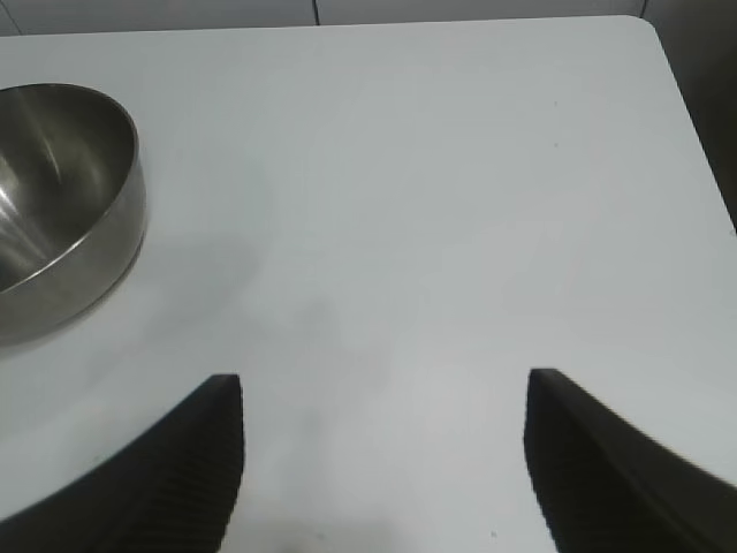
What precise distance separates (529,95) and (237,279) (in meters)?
0.320

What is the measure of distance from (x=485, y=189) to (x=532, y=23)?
0.874 feet

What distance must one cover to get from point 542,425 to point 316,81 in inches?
20.28

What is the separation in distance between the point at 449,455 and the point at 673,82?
43.0cm

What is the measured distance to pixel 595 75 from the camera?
56.5 cm

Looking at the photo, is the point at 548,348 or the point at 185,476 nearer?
the point at 185,476

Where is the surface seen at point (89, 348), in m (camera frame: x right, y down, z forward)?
(-0.181, 0.054, 0.381)

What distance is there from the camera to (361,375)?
1.192 ft

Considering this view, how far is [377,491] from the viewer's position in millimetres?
317

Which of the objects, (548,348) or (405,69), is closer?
(548,348)

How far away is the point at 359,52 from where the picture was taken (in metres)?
0.606

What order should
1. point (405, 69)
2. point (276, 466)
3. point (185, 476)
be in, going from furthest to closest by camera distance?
point (405, 69) → point (276, 466) → point (185, 476)

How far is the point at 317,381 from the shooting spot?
0.361 metres

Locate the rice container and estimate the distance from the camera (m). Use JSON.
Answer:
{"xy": [63, 207], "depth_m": 0.460}

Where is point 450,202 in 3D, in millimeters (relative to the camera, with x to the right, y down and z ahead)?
(61, -48, 459)

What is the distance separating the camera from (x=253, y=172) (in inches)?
19.23

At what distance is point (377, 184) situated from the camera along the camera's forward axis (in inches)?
18.72

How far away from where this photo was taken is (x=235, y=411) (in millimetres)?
115
